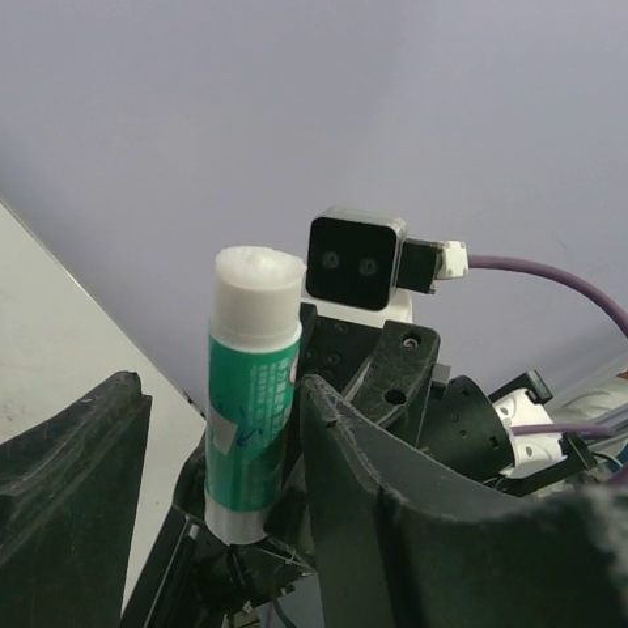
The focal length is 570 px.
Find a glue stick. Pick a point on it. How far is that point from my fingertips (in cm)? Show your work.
Where the fingertips would meet: pixel (219, 385), depth ~ 14.9 cm
Glue stick: pixel (259, 274), depth ~ 10.6 cm
Forward = object depth - fingertip depth = 10.6 - 14.9 = -4.3 cm
Right of the fingertips ~ 0.9 cm
Down from the fingertips ~ -2.6 cm
Straight-line distance = sqrt(forward**2 + right**2 + down**2) = sqrt((-4.3)**2 + 0.9**2 + (-2.6)**2) = 5.1 cm
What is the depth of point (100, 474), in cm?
10.2
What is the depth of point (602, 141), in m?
0.707
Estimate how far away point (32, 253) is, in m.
0.776
